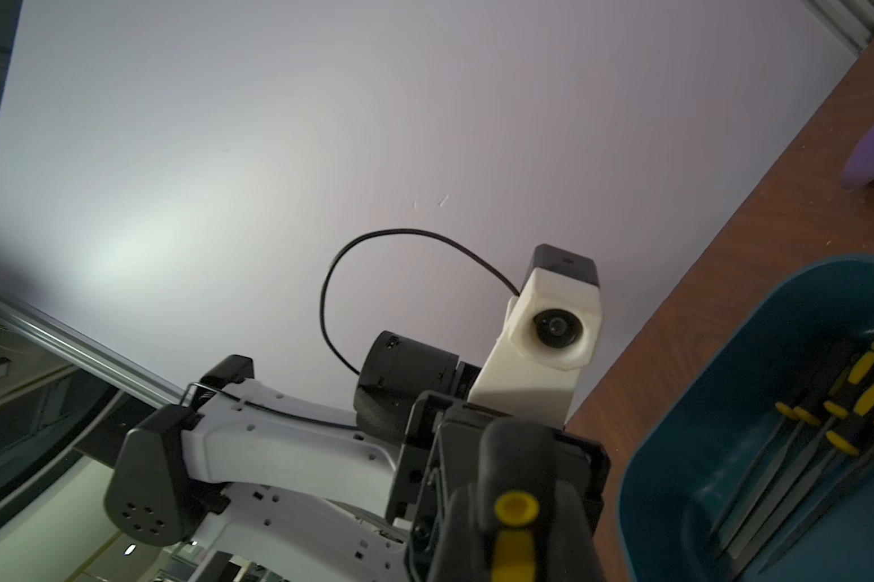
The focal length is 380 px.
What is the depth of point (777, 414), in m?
0.290
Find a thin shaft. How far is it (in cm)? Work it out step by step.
Position in the image: (741, 484)
Endpoints: (708, 536), (784, 416)
Apparent span = √((784 - 708)² + (536 - 416)²) = 142 px
Real span ≈ 10.3 cm
Distance = focal length × real span / apparent span = 380 × 10.3 / 142 = 27.6 cm
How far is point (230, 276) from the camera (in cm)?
61.0
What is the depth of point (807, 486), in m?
0.251
